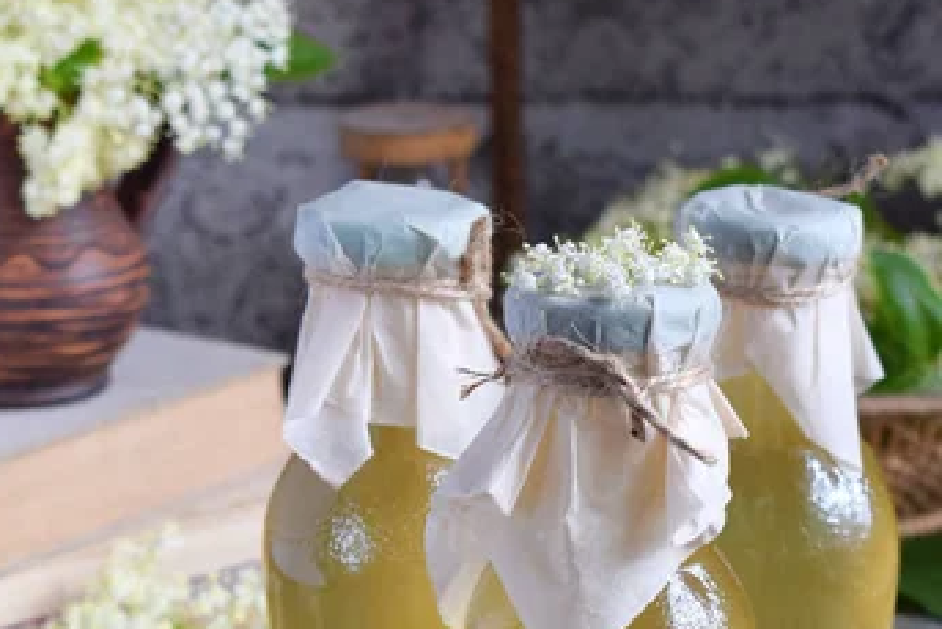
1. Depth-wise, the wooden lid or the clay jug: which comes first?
clay jug
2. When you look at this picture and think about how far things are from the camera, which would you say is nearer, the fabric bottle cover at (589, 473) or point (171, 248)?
fabric bottle cover at (589, 473)
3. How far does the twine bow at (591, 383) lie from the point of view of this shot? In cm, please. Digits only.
73.4
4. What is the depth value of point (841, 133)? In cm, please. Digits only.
137.2
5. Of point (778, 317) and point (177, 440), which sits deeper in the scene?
point (177, 440)
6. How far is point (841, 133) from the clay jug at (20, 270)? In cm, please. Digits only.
46.7
